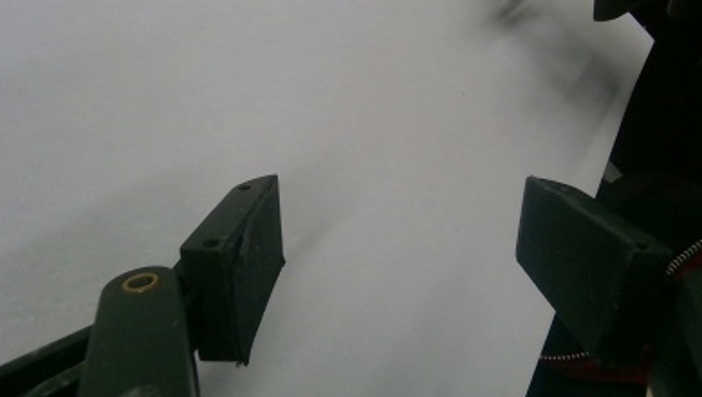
larger camera distance point (370, 325) or point (237, 280) ... point (370, 325)
larger camera distance point (174, 76) or point (464, 92) ... point (464, 92)
larger camera distance point (468, 385) or point (255, 376) ... point (468, 385)
point (370, 345) depth estimate ... 6 in
